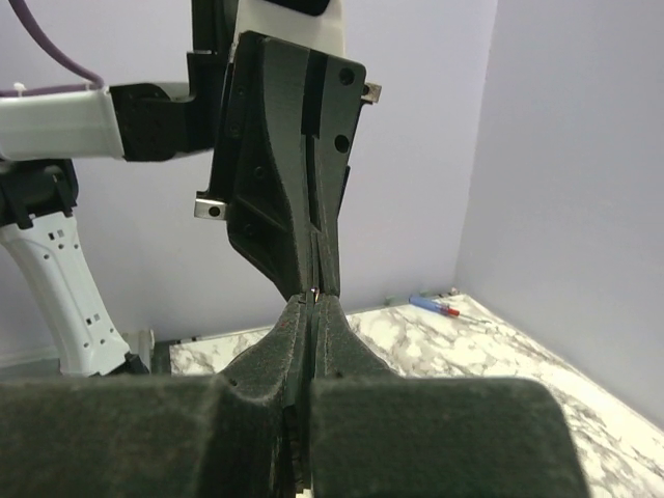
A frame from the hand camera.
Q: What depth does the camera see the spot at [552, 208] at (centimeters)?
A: It's roughly 79.0 centimeters from the lens.
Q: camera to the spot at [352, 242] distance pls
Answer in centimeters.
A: Approximately 90.4 centimeters.
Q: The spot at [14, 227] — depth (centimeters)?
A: Looks like 42.0 centimeters.
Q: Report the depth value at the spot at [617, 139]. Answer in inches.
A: About 26.1 inches from the camera.
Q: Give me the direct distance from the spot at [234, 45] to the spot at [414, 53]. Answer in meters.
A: They're about 0.719 meters apart.
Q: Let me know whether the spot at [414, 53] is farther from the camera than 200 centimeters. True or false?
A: False
